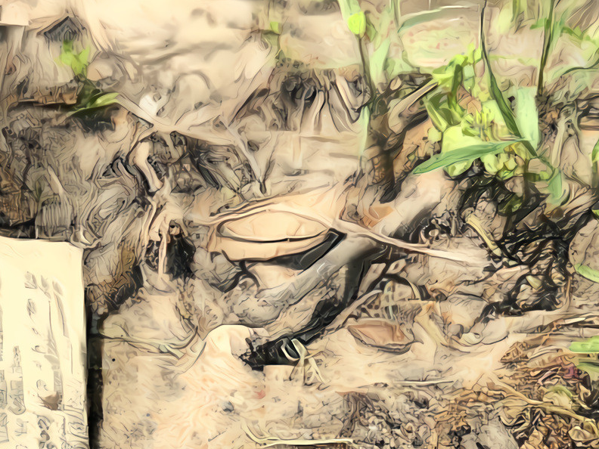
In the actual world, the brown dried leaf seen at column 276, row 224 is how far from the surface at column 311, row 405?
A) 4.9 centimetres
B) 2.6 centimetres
A
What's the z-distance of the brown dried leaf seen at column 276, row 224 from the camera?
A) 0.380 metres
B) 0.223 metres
B
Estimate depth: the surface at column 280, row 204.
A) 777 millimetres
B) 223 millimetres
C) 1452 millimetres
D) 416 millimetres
B
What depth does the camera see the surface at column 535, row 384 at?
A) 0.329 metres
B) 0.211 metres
B
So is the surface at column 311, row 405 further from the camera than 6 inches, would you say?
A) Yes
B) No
A
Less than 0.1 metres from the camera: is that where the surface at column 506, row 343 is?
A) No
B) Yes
A
